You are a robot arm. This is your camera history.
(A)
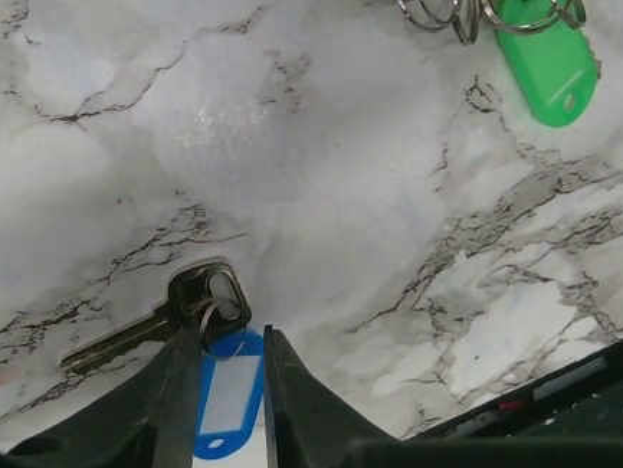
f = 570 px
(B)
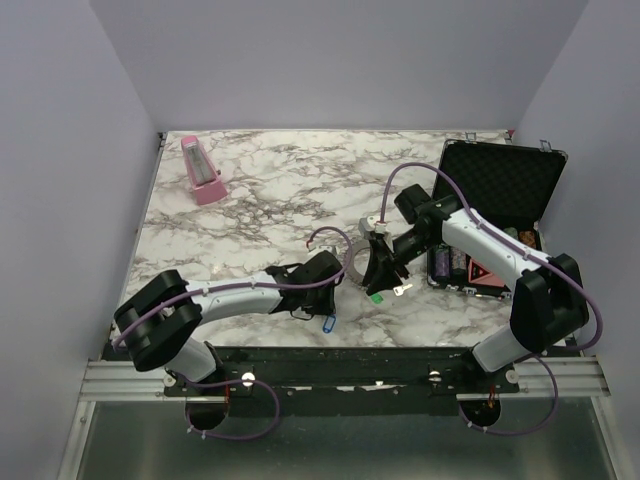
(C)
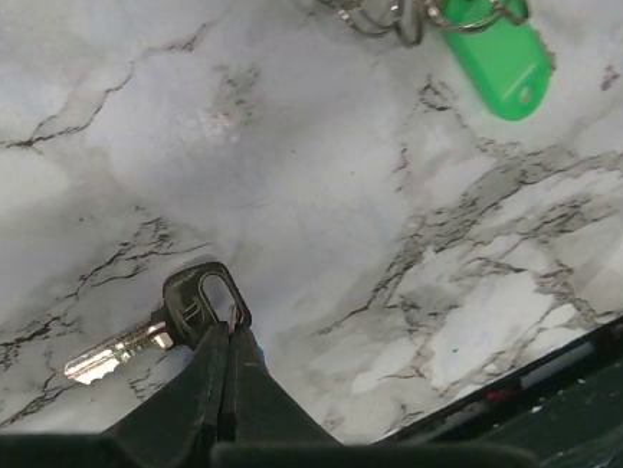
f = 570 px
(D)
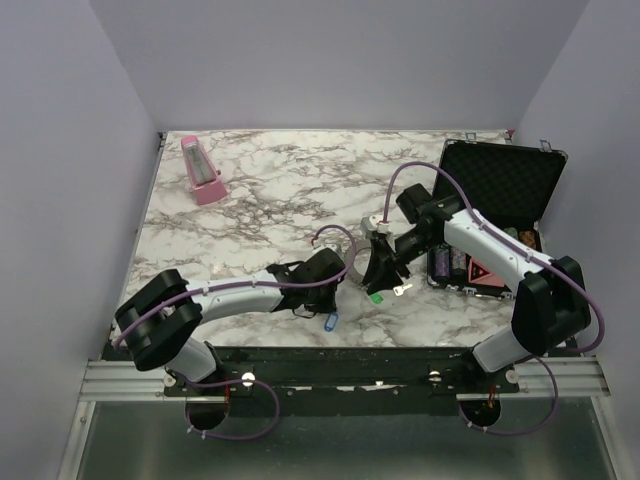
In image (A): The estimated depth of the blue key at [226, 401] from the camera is 16.9 cm.
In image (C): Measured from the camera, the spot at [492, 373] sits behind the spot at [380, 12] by 7.9 cm.
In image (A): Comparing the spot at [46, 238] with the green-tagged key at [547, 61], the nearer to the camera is the spot at [46, 238].
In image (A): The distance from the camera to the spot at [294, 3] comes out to 13.5 cm.
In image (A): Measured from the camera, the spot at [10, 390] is 13.9 cm away.
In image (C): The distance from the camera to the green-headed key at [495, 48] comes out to 16.7 cm.
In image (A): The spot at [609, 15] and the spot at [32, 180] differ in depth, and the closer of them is the spot at [32, 180].
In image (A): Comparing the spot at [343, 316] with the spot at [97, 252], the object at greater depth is the spot at [343, 316].
